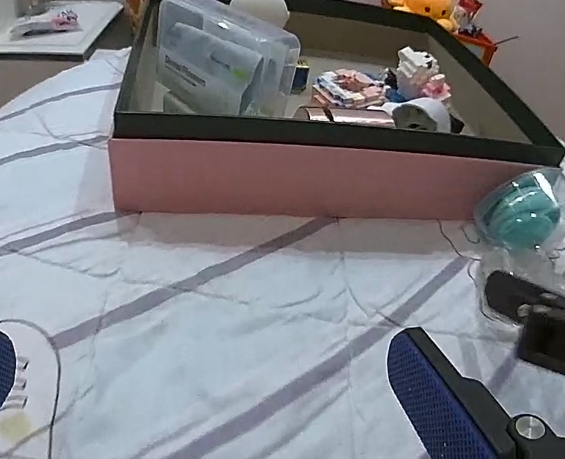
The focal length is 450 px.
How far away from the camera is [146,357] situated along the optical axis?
0.170 metres

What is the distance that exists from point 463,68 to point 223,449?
1.172ft

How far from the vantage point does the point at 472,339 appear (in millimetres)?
209

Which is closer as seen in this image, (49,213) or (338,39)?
(49,213)

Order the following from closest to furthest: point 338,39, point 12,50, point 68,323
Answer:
point 68,323
point 338,39
point 12,50

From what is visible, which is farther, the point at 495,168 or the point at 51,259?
the point at 495,168

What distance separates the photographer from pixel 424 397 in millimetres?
96

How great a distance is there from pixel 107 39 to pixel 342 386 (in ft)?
3.819

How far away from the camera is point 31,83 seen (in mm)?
987

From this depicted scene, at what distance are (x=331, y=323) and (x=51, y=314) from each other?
0.404ft

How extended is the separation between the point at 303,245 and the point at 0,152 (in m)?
0.191

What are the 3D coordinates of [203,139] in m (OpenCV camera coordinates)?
(-0.037, -0.042, 0.206)

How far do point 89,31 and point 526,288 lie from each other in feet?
3.826

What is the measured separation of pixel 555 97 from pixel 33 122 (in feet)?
5.960

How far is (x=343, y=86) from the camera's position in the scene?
0.314 m

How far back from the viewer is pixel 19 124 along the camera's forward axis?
0.850 ft

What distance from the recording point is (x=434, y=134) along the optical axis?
227 millimetres

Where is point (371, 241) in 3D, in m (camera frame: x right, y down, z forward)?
(0.050, 0.007, 0.247)

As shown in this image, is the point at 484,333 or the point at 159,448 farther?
the point at 484,333

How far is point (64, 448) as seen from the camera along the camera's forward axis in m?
0.135

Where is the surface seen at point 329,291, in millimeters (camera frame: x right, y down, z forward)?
(23, 30, 215)

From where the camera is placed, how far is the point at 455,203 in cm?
26.1

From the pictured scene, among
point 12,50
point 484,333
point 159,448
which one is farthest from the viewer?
point 12,50
